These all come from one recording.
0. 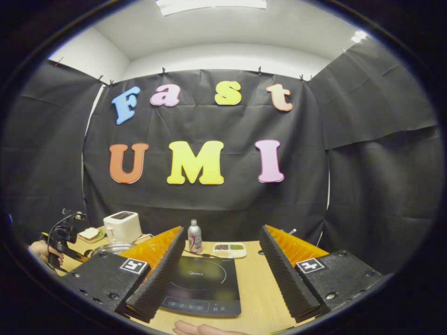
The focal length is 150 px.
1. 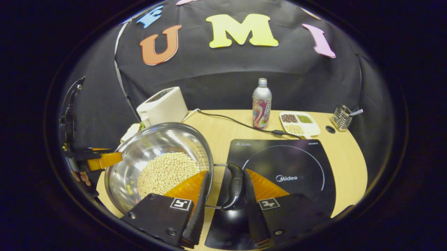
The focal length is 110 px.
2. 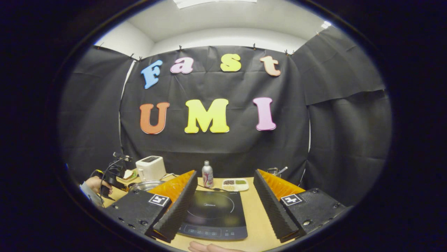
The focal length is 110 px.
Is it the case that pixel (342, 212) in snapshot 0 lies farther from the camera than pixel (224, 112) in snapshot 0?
no

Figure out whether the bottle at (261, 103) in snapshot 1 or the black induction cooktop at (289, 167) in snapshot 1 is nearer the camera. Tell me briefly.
The nearer one is the black induction cooktop.

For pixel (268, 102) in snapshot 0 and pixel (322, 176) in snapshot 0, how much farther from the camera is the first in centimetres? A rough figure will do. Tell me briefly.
13 centimeters farther.

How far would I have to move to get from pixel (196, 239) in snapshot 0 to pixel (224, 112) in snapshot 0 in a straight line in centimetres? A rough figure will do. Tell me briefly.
93 centimeters or so.

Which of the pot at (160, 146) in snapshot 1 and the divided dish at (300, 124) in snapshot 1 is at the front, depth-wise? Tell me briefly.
That's the pot.

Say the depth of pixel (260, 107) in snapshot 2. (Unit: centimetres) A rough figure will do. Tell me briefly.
88 centimeters from the camera.

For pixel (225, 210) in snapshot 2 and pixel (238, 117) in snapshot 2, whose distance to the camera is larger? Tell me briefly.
Pixel (238, 117) in snapshot 2 is more distant.

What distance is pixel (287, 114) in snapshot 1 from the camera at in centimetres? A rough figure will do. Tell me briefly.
That's 45 centimeters.

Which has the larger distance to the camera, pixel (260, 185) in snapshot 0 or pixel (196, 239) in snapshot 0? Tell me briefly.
Pixel (260, 185) in snapshot 0 is the more distant one.

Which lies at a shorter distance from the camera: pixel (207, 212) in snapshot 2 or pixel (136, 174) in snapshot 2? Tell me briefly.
Pixel (207, 212) in snapshot 2 is closer to the camera.

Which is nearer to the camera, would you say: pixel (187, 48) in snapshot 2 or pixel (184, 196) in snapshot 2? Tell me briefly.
Pixel (184, 196) in snapshot 2 is in front.

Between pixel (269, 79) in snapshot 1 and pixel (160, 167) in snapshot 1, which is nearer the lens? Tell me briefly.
It looks like pixel (160, 167) in snapshot 1 is nearer.

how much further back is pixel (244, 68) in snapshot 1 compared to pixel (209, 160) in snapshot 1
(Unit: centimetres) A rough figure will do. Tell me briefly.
About 34 centimeters.

